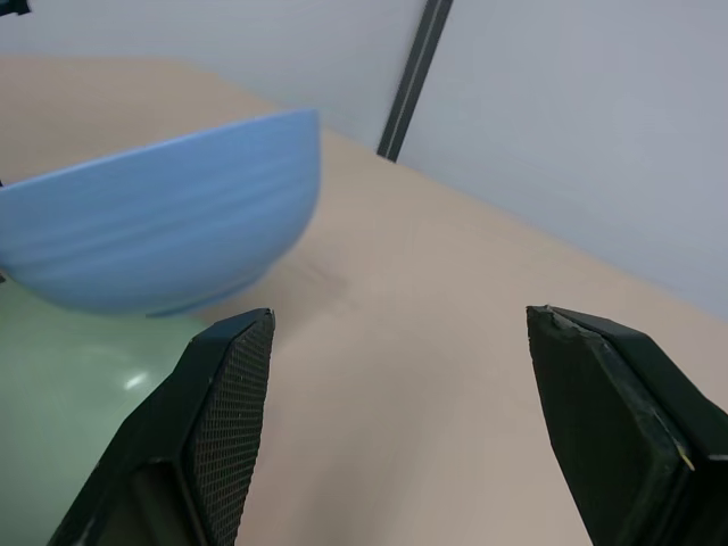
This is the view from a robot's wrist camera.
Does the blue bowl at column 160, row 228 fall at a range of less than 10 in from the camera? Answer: yes
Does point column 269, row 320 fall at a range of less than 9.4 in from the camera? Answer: yes
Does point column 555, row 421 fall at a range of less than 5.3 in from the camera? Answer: yes
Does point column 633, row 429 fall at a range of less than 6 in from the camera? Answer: yes
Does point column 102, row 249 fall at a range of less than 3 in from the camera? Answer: no
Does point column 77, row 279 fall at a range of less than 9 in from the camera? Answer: yes
